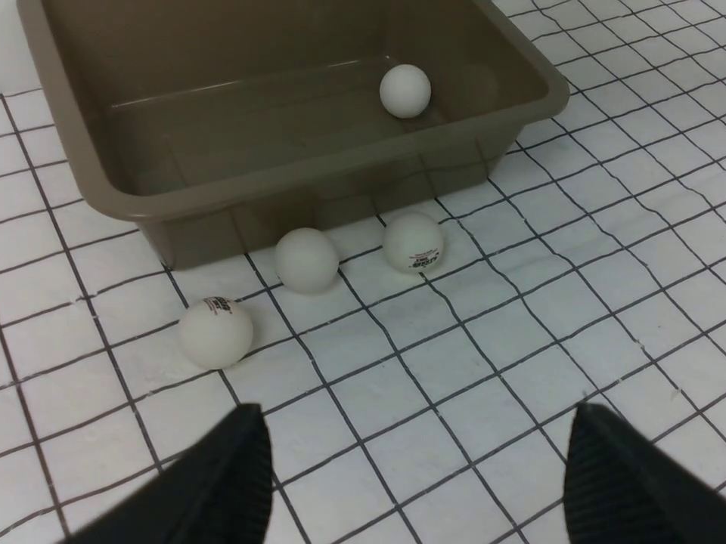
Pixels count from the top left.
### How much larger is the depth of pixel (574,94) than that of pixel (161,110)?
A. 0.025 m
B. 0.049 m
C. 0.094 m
C

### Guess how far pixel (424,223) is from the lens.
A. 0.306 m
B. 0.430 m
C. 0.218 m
B

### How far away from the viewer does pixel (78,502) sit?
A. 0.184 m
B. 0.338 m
B

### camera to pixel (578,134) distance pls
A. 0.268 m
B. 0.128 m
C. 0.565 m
C

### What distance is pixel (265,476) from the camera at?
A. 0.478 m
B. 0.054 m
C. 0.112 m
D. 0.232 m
C

